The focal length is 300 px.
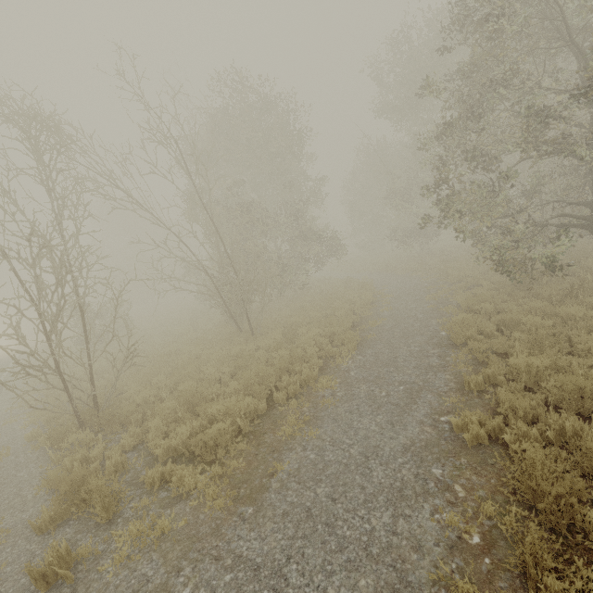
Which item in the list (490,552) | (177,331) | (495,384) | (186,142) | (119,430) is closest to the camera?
(490,552)

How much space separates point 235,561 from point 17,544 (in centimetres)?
394

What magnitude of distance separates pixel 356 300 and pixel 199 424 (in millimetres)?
10425

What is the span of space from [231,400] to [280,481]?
10.1 feet

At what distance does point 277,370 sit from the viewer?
8570 mm

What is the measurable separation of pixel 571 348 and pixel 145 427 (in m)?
10.1

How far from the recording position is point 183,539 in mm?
4289

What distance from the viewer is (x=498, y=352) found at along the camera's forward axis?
771 centimetres

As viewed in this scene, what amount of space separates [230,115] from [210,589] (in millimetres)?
21692

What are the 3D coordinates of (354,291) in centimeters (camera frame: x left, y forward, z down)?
(-353, 1806, -31)

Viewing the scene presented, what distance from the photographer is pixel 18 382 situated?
1527 cm

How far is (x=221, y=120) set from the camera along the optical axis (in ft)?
59.5

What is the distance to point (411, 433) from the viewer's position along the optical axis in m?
5.56

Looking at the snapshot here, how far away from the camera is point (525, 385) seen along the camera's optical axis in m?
6.15

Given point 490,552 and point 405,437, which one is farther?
point 405,437

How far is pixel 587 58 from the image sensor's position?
8.54 m

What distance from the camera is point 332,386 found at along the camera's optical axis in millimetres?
7777

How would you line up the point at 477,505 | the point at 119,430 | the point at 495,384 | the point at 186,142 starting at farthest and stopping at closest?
1. the point at 186,142
2. the point at 119,430
3. the point at 495,384
4. the point at 477,505

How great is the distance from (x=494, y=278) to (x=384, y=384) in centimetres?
931

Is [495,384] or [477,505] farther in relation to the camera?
[495,384]

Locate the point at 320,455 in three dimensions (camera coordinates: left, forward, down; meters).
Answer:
(-0.44, 5.54, 2.97)

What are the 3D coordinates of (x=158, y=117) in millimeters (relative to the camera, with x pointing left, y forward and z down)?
(4797, 10336, -6250)

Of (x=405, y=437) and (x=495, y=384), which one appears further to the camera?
(x=495, y=384)
